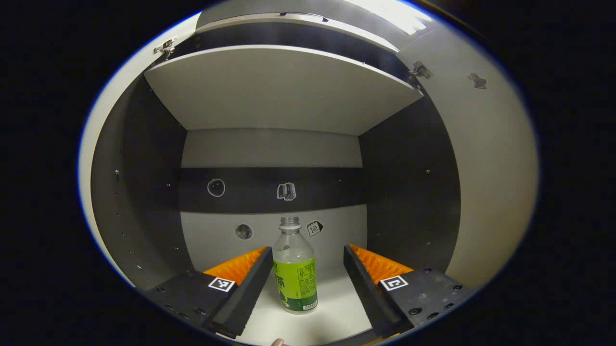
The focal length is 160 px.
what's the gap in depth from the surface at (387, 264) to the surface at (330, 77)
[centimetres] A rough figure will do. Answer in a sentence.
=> The depth of the surface at (330, 77) exceeds that of the surface at (387, 264) by 11 centimeters.
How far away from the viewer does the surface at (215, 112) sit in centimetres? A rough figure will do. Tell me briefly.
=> The scene depth at the surface at (215, 112) is 26 centimeters.
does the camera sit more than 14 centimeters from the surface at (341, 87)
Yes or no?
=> Yes
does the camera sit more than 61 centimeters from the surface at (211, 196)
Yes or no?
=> No
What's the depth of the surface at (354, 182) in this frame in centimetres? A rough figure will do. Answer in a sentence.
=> Looking through the camera, the surface at (354, 182) is about 41 centimeters away.
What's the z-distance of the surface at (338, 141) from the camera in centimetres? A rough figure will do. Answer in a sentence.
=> From the lens, the surface at (338, 141) is about 42 centimeters away.
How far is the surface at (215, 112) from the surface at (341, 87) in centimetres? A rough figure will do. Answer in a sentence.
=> The direct distance between the surface at (215, 112) and the surface at (341, 87) works out to 26 centimeters.
